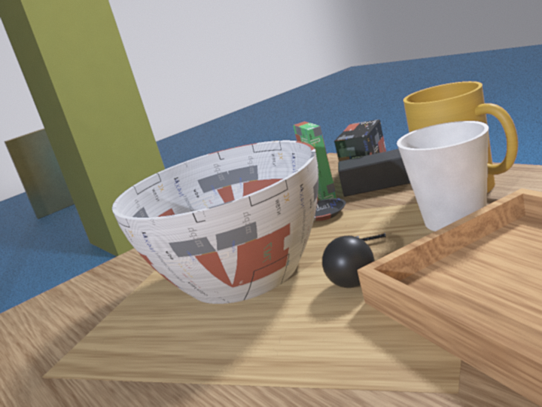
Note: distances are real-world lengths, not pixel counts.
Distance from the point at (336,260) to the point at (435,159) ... 5 inches
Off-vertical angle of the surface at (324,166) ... 0°
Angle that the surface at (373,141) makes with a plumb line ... 0°
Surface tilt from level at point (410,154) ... 82°
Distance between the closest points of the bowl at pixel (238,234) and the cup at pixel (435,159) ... 3 inches
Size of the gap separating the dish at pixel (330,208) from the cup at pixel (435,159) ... 4 inches
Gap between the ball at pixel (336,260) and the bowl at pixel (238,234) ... 1 inch
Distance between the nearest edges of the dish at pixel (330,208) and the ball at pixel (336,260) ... 5 inches
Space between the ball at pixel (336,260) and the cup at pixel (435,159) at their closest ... 3 inches
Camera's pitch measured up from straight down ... 71°
